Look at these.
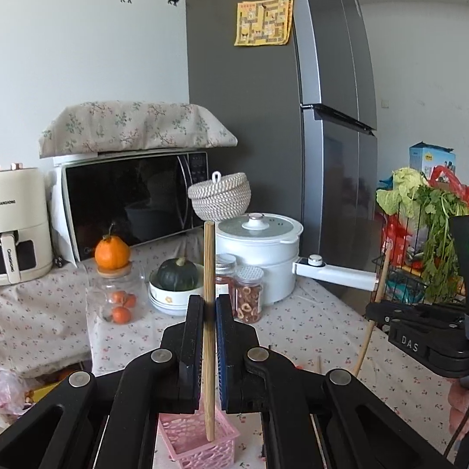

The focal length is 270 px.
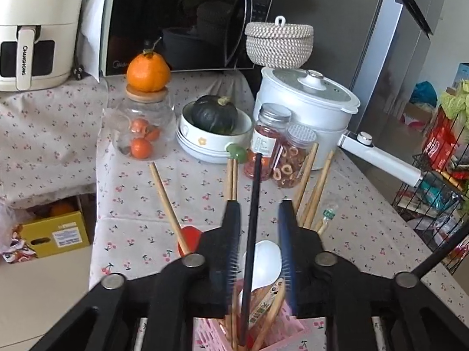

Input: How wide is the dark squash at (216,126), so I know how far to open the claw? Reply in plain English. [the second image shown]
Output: The breadth of the dark squash at (216,126) is about 9.6 centimetres.
